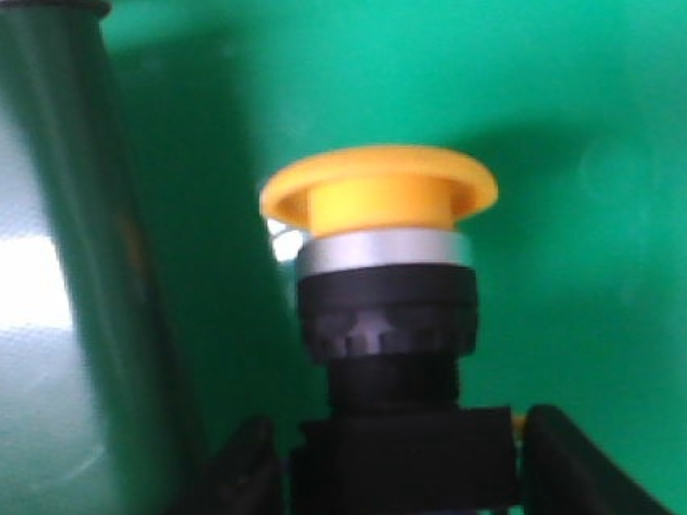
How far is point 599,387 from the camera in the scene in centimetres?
17.8

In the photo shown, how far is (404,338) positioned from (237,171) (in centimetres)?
8.6

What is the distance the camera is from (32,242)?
0.375ft

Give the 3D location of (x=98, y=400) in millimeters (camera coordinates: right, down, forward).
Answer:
(-35, 21, 116)

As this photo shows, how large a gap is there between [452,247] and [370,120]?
0.075 m

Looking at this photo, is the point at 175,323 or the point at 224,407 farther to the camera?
the point at 224,407

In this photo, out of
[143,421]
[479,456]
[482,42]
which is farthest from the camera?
[482,42]

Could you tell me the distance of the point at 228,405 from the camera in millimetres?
179

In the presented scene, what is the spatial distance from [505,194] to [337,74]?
0.152 feet

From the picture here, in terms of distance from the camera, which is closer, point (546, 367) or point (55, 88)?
point (55, 88)

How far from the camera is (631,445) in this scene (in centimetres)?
17.9

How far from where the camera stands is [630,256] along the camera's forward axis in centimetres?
17.6

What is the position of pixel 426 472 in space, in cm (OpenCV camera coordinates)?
(1.0, 2.7, 9.8)

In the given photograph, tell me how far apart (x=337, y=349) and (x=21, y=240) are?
47 millimetres

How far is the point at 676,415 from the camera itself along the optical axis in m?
0.178

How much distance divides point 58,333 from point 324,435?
4.2cm

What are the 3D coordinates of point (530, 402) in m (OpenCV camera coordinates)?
(0.043, 0.033, 0.179)

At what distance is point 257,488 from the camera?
9.4 centimetres

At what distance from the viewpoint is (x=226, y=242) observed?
0.178 metres

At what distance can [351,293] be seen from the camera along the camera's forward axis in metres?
0.104

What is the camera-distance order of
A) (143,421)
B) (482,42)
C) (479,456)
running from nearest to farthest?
(479,456)
(143,421)
(482,42)

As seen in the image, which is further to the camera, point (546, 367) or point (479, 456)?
point (546, 367)

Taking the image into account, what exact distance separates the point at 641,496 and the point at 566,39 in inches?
4.63
